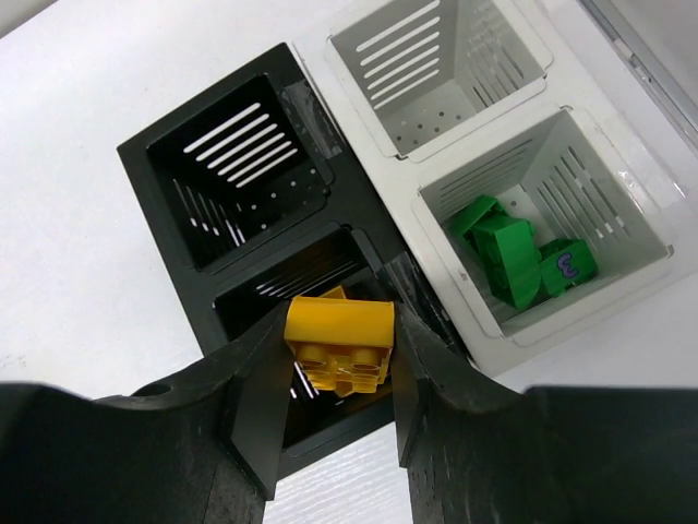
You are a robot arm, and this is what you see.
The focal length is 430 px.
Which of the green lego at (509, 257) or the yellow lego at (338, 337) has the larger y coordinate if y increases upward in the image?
The green lego.
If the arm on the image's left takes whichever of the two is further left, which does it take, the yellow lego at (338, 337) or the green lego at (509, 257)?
The yellow lego.
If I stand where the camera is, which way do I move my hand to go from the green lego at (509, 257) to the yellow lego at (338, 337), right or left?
Left.
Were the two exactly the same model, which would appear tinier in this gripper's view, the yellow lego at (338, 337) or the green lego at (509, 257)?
The green lego.
